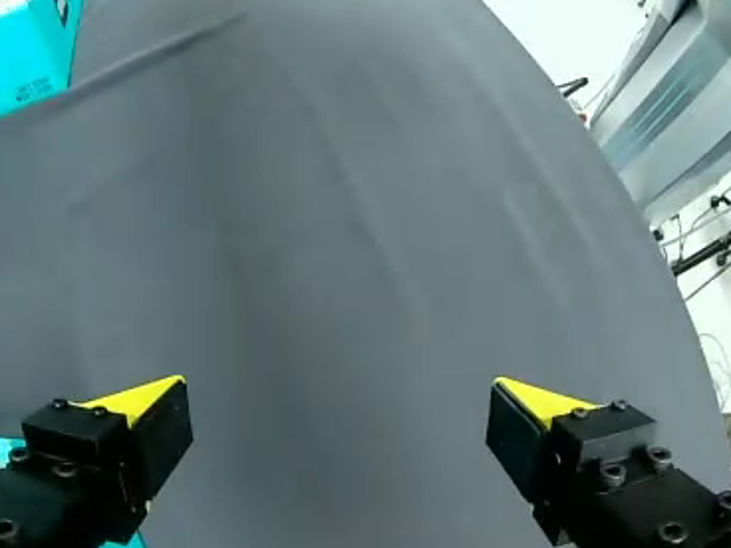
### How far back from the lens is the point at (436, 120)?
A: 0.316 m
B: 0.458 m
B: 0.458 m

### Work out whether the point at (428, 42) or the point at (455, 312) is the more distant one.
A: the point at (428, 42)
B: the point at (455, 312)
A: the point at (428, 42)

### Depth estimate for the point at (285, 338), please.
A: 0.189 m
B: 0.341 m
B: 0.341 m

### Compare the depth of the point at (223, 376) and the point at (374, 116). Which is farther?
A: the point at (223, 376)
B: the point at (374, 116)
B: the point at (374, 116)

